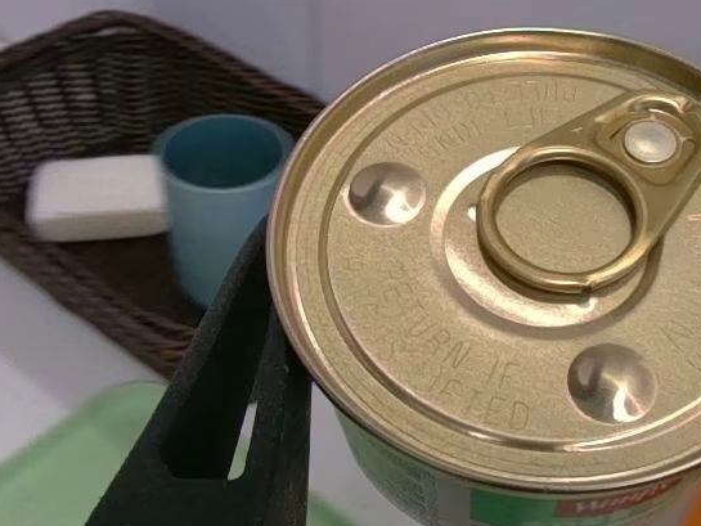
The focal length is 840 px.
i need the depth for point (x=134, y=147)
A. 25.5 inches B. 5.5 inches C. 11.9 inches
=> A.
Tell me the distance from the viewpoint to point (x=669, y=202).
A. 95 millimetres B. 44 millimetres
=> A.
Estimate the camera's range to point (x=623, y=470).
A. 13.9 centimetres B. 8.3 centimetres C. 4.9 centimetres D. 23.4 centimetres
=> B.
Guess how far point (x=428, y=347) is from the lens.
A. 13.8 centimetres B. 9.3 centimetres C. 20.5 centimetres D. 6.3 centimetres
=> B.
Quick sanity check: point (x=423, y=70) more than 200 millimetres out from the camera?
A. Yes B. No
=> B.
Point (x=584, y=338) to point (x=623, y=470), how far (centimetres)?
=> 1.5 centimetres
